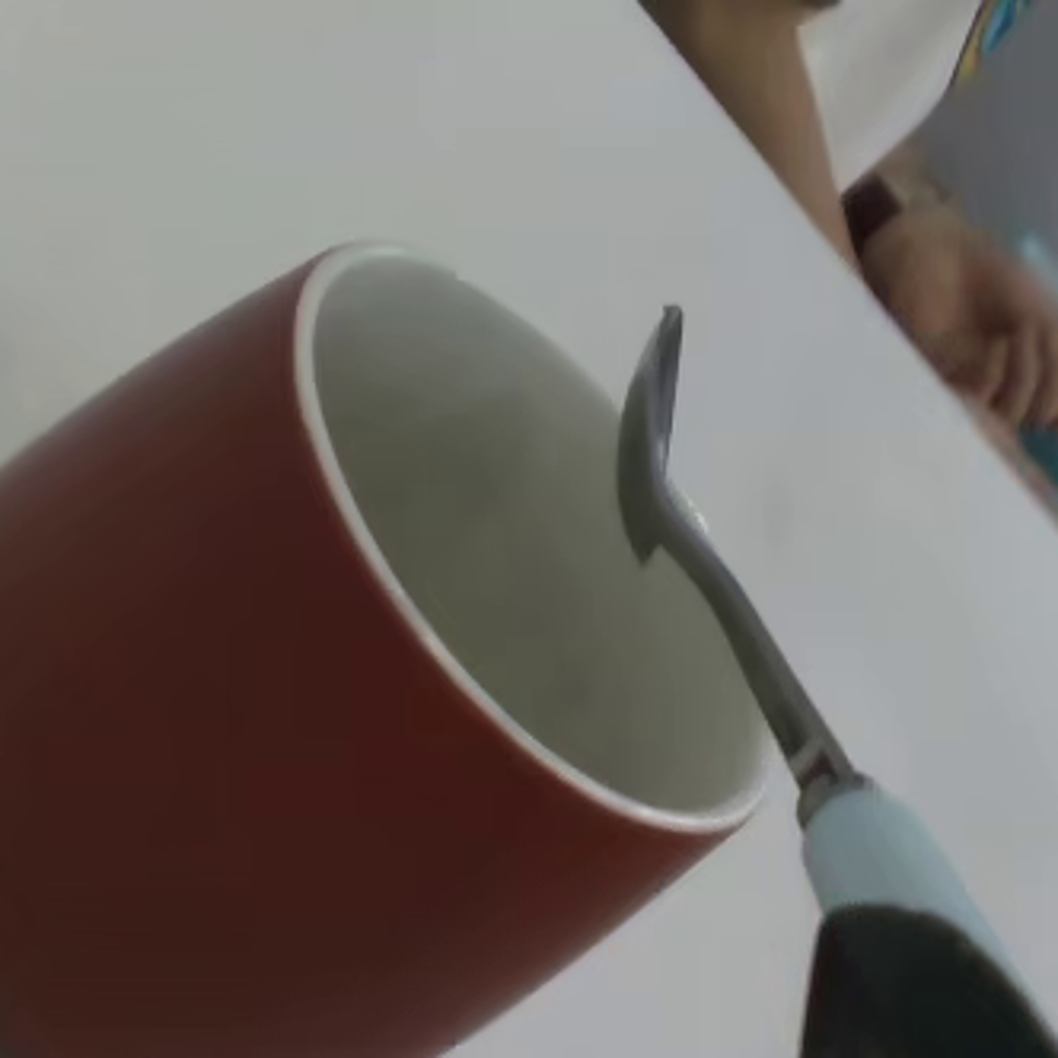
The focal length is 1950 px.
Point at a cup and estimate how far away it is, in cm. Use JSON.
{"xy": [253, 747], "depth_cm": 20.8}
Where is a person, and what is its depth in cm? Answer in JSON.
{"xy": [890, 14], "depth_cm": 110.1}
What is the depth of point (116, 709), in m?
0.214
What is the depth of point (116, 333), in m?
0.357
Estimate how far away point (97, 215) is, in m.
0.374
